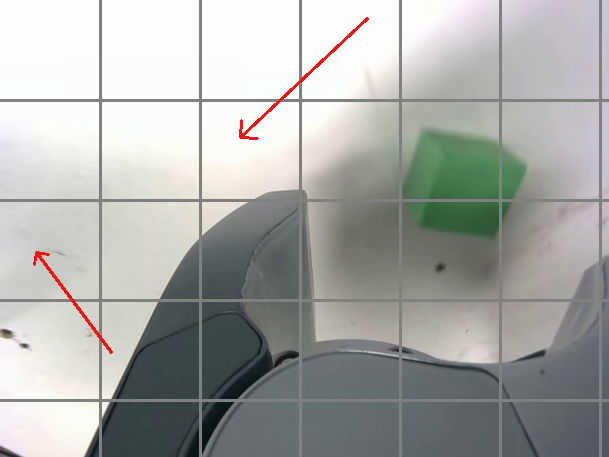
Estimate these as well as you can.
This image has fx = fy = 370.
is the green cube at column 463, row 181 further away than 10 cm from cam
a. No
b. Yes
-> b. Yes
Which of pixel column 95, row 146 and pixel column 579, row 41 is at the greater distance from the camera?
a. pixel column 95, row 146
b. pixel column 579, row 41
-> a. pixel column 95, row 146
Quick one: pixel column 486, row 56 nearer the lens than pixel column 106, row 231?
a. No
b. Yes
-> b. Yes
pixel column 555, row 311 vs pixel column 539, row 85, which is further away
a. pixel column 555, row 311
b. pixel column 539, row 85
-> a. pixel column 555, row 311
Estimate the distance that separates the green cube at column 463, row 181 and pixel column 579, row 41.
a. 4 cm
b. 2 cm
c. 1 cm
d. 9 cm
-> d. 9 cm
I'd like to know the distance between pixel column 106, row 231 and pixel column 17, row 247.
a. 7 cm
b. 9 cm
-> a. 7 cm
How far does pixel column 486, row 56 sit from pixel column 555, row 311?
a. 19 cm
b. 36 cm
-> a. 19 cm
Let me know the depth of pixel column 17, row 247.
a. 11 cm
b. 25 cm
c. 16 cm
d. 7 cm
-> b. 25 cm
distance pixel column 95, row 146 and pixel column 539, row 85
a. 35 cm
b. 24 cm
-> b. 24 cm
